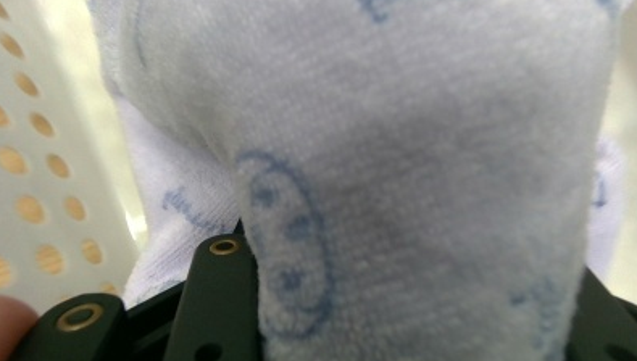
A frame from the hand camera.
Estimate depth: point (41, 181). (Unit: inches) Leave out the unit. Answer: 4.2
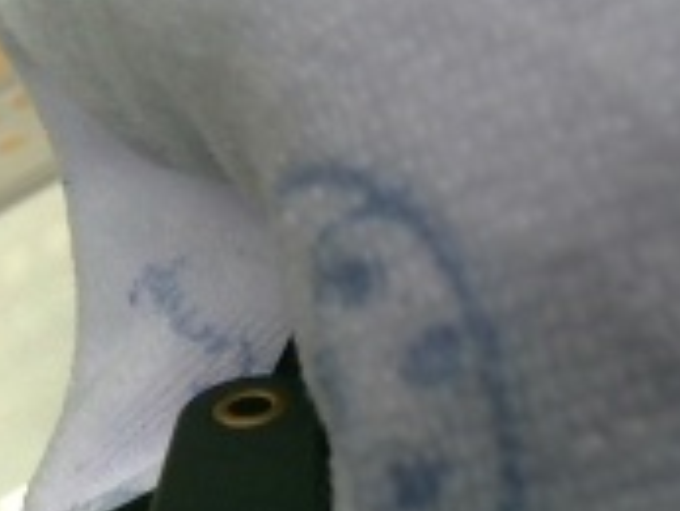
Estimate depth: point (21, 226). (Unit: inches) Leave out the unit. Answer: 11.7
